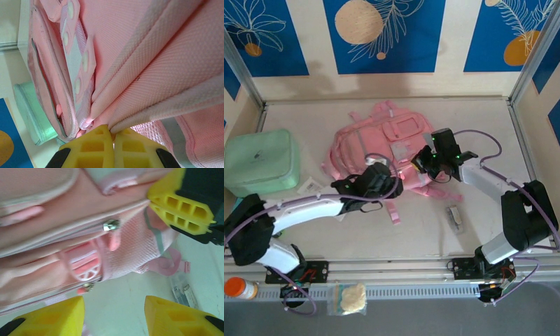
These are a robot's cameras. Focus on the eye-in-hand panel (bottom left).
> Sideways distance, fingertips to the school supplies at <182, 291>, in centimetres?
right: 13.8
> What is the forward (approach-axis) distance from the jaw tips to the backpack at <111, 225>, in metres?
0.056
